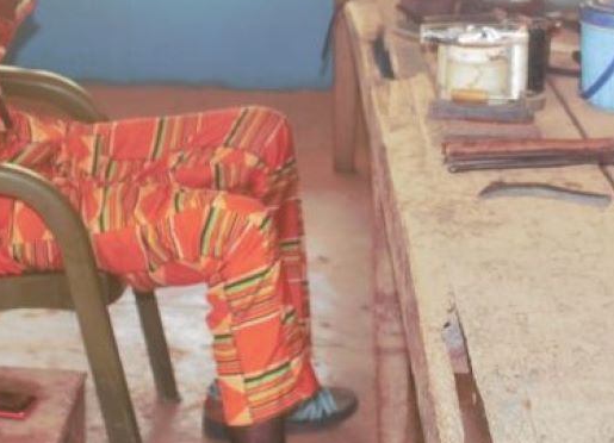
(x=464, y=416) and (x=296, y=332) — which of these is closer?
(x=464, y=416)

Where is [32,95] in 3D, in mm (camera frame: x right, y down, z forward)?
(-470, -216, 2600)

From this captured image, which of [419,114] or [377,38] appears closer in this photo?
[419,114]

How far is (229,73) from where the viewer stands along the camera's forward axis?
5.01 m

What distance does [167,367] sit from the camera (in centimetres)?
281

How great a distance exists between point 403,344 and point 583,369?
3.95 feet

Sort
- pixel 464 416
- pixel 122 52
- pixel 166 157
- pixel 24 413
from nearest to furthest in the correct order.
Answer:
pixel 464 416 < pixel 24 413 < pixel 166 157 < pixel 122 52

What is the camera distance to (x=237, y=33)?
4965 mm

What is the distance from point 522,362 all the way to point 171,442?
148cm

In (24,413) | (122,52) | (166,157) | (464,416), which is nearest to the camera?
(464,416)

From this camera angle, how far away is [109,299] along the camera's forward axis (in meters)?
2.27

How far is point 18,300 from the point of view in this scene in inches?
87.6

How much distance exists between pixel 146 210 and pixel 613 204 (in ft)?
2.44

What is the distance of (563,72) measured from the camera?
2.29 metres

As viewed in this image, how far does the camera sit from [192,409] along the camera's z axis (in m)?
2.82

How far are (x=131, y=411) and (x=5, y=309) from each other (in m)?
0.24

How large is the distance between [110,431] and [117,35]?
2.91 m

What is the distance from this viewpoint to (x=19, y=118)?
2.47 metres

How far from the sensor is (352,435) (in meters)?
2.72

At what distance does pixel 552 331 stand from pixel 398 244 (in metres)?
0.36

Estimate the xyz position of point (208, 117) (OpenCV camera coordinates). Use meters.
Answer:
(-0.17, -0.18, 2.56)

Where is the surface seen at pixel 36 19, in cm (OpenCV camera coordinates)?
(-88, -66, 494)

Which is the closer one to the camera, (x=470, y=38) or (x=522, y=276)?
(x=522, y=276)
